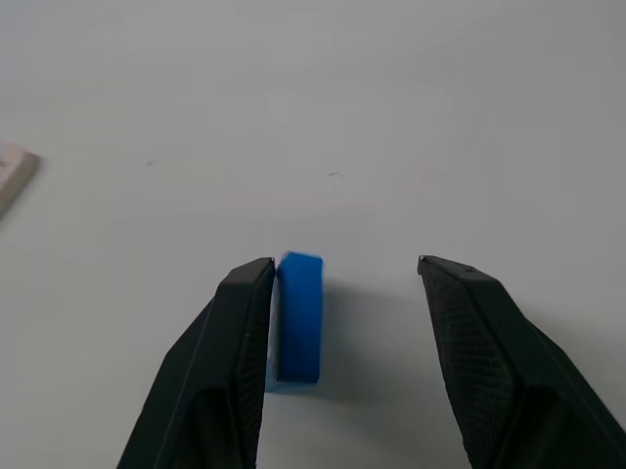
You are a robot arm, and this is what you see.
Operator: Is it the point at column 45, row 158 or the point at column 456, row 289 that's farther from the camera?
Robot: the point at column 45, row 158
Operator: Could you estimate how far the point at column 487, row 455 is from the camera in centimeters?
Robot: 6.5 cm
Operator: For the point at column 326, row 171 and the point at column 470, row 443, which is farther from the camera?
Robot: the point at column 326, row 171
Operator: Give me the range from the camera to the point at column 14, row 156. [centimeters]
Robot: 16.1 cm
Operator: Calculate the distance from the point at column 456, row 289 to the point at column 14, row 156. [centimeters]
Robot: 18.0 cm
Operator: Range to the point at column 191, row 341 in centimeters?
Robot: 6.7 cm
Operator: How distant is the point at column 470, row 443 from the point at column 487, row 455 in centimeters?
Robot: 0.7 cm
